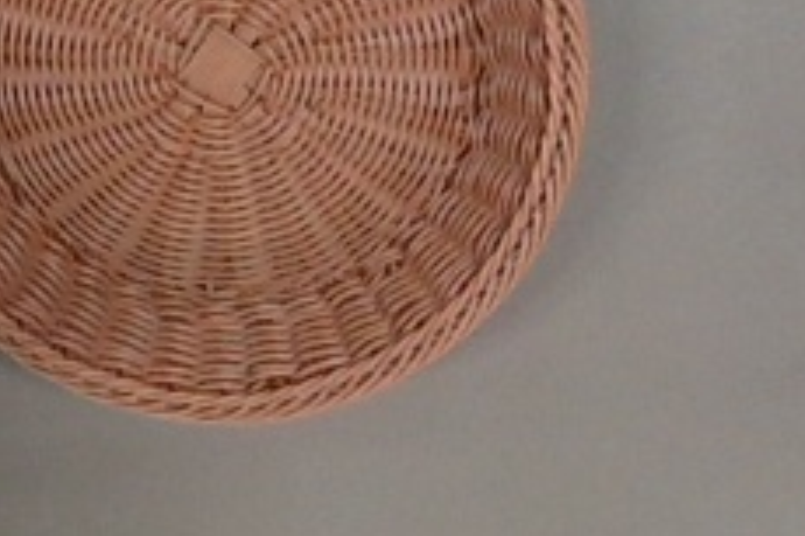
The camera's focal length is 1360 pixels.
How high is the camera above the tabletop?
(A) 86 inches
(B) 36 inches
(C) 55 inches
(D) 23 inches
D
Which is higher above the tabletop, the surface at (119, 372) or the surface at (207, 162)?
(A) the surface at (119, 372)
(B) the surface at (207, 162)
A
